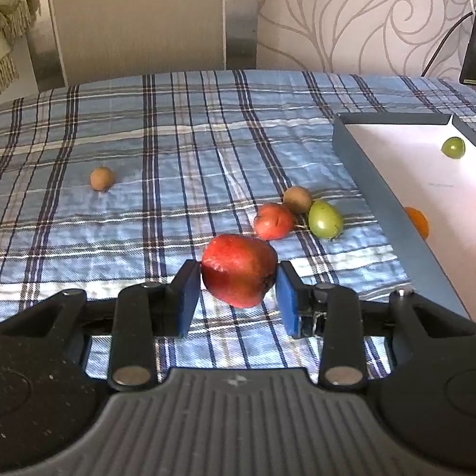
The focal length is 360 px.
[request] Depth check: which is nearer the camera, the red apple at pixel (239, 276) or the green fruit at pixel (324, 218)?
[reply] The red apple
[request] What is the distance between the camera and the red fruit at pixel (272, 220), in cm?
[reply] About 27.8 centimetres
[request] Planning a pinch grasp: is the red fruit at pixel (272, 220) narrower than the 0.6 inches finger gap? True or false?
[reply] False
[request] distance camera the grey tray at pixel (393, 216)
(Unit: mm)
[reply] About 269 millimetres
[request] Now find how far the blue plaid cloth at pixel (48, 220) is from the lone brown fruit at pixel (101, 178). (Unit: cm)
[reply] About 6.7 centimetres
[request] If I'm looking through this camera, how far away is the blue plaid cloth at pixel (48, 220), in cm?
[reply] About 30.2 centimetres
